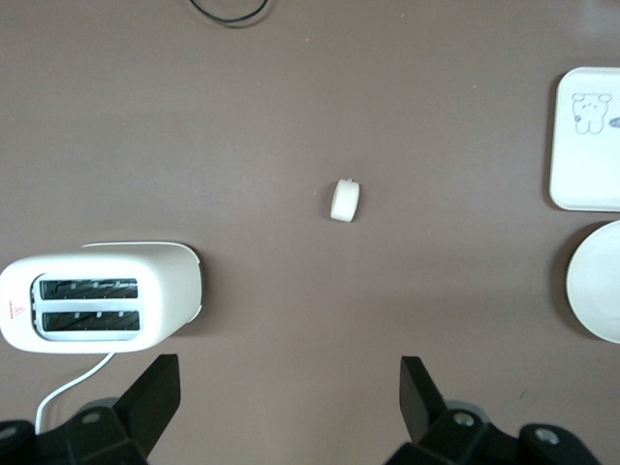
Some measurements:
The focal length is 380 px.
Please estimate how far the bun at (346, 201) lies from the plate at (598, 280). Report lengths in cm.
The distance is about 43.1 centimetres.

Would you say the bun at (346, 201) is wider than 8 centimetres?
no

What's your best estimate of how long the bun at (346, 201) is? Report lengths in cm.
6.6 centimetres or so.

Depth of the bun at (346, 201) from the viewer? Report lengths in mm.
Approximately 574 millimetres.

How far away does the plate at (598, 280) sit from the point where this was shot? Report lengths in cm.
About 60.3 centimetres.

